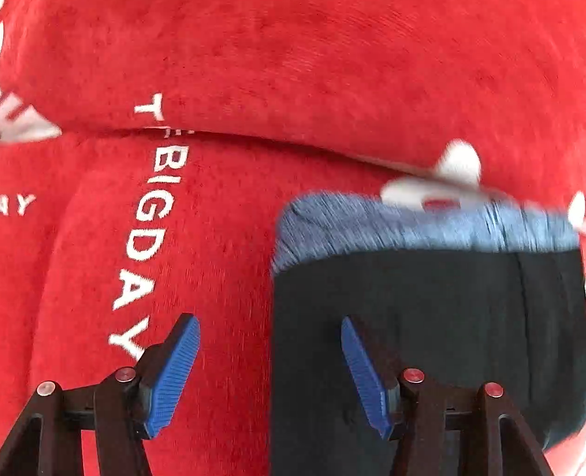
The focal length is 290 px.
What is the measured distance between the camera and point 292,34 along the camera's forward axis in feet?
0.528

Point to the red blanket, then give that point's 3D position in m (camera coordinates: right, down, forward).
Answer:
(267,43), at (-0.014, -0.136, 0.167)

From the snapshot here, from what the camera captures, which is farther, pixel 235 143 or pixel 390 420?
pixel 235 143

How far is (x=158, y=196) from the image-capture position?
0.802 feet

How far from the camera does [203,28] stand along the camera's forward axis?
0.158 metres

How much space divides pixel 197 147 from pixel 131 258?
0.125 meters

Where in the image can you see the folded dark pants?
(430,322)

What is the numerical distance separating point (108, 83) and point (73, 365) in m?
0.267

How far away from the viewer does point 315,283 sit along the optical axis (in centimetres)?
14.9

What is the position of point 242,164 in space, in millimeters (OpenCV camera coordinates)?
(-47, -69, 263)

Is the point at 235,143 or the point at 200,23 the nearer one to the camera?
the point at 200,23

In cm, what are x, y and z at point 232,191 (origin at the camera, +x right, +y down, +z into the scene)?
(-5.4, -4.2, 25.3)

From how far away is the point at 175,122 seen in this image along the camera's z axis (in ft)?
0.766

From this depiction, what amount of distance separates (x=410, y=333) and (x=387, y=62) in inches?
7.01

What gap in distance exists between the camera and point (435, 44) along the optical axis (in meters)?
0.154

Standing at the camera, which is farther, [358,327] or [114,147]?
[114,147]

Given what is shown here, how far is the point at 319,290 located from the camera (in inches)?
5.83

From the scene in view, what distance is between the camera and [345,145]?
0.760ft

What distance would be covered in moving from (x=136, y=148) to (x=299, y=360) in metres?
0.267
